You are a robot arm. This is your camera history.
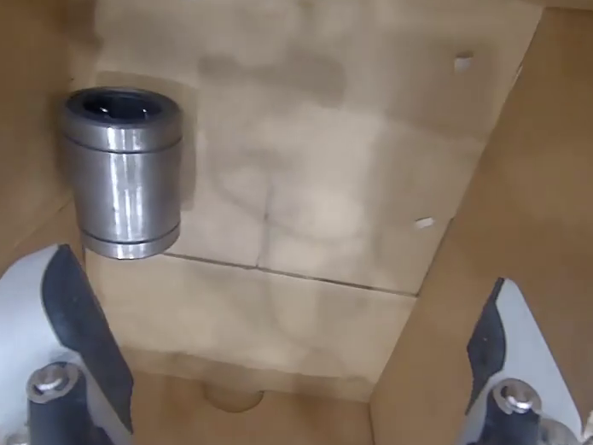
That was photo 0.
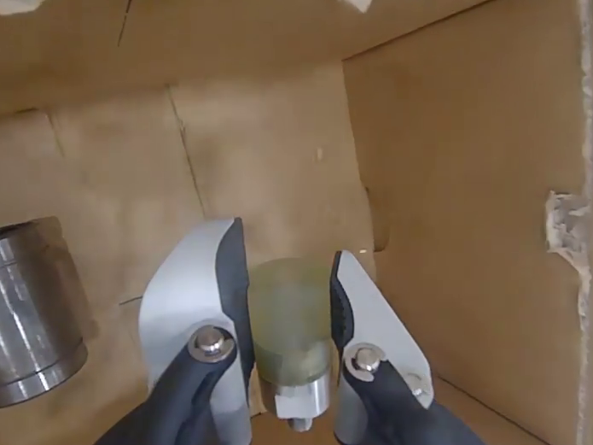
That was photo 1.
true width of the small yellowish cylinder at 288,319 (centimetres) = 2.1
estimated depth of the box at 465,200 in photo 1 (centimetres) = 21.1
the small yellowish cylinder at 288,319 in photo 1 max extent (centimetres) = 4.7
